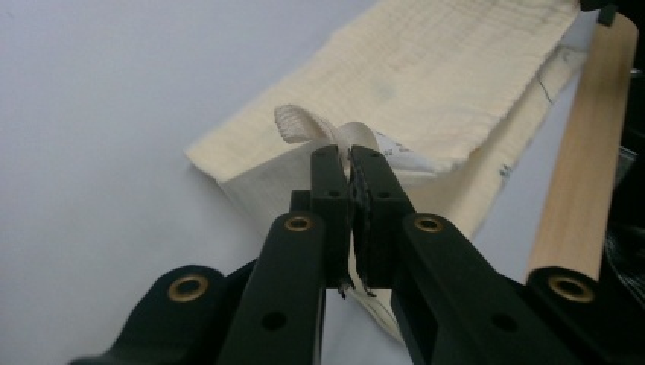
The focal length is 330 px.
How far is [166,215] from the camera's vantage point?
0.571 feet

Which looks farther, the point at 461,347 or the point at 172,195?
the point at 172,195

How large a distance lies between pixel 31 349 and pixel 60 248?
0.143ft

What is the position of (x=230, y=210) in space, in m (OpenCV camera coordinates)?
(-0.050, 0.015, 0.179)

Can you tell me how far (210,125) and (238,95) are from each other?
0.030 meters

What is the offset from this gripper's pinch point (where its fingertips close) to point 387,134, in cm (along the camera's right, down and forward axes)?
(3.7, -2.6, 10.5)

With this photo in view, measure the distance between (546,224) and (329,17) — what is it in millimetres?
224

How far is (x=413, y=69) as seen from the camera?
249mm

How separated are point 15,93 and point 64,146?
0.178 ft

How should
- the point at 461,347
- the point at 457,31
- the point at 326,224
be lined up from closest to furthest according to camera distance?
the point at 461,347
the point at 326,224
the point at 457,31

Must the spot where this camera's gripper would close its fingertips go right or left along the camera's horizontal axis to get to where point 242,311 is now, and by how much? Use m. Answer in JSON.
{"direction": "left", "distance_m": 0.018}

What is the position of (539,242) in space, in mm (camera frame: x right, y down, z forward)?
(139, 38, 210)

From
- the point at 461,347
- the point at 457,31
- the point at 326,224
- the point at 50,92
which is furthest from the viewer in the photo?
the point at 457,31

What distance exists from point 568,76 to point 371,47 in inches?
6.16

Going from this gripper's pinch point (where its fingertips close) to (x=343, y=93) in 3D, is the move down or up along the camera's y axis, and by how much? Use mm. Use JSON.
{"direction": "up", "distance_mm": 58}

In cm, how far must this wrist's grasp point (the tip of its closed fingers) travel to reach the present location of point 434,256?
4.9

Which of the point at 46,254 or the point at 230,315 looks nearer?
the point at 230,315

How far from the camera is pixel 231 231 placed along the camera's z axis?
174 millimetres

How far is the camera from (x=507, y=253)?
18.5 centimetres

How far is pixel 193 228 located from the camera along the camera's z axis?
0.172 m

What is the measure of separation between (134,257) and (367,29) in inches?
9.06

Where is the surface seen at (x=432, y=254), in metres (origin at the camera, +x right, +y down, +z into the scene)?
(0.022, 0.014, 0.066)

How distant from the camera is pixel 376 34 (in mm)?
263

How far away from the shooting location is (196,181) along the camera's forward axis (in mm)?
186

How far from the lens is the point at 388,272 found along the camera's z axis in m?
0.086

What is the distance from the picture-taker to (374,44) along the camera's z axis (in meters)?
0.257

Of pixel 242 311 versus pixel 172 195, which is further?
pixel 172 195
